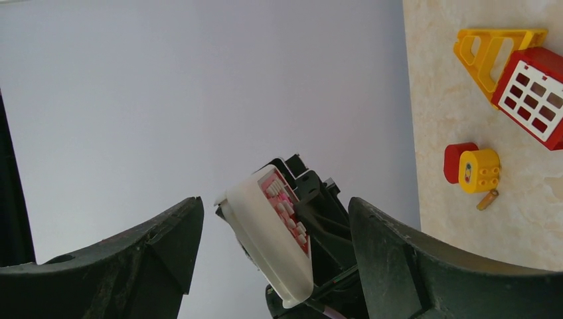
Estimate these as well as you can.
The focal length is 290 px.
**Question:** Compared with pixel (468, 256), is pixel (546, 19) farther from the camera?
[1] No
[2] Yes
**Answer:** [2]

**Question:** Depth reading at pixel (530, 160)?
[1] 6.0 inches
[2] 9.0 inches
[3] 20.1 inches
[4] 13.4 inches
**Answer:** [4]

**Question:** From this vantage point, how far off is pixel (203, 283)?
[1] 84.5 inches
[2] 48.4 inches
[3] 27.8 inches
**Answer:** [3]

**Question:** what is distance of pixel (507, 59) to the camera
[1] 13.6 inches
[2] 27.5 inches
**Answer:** [1]

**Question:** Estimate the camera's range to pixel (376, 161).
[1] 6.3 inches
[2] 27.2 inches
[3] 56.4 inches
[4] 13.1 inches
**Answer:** [2]

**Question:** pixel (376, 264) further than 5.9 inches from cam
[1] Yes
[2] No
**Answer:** [2]

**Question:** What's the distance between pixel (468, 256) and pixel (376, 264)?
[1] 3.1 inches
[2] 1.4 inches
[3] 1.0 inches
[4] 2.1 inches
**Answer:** [2]

